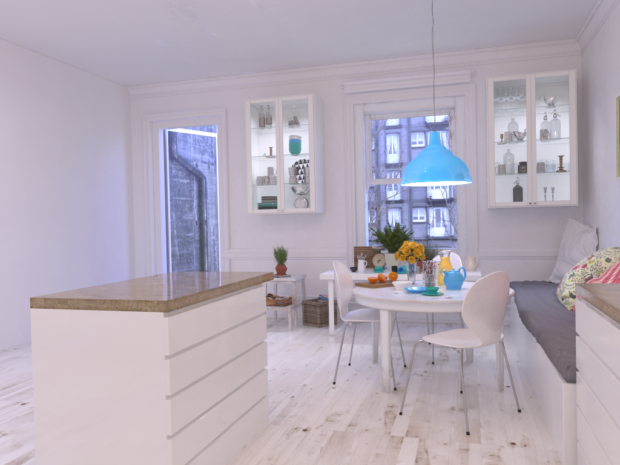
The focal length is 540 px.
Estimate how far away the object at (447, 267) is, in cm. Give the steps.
Edge pixels: (446, 249), (443, 285)
Physical size: about 27.3 cm
Size in the image = sqrt((446 - 443)^2 + (285 - 249)^2) = 36 px
Depth = focal length * physical size / size in the image = 540 * 27.3 / 36 = 409.5 cm
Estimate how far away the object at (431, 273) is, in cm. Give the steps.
Edge pixels: (431, 260), (431, 286)
Physical size: about 20.2 cm
Size in the image = 286 - 260 = 26 px
Depth = focal length * physical size / size in the image = 540 * 20.2 / 26 = 419.5 cm
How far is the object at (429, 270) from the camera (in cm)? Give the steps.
Edge pixels: (432, 248), (430, 286)
Physical size: about 27.4 cm
Size in the image = sqrt((432 - 430)^2 + (286 - 248)^2) = 38 px
Depth = focal length * physical size / size in the image = 540 * 27.4 / 38 = 389.4 cm
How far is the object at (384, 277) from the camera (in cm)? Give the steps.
Edge pixels: (368, 278), (397, 276)
Physical size: about 23.3 cm
Size in the image = sqrt((397 - 368)^2 + (278 - 276)^2) = 29 px
Depth = focal length * physical size / size in the image = 540 * 23.3 / 29 = 433.9 cm
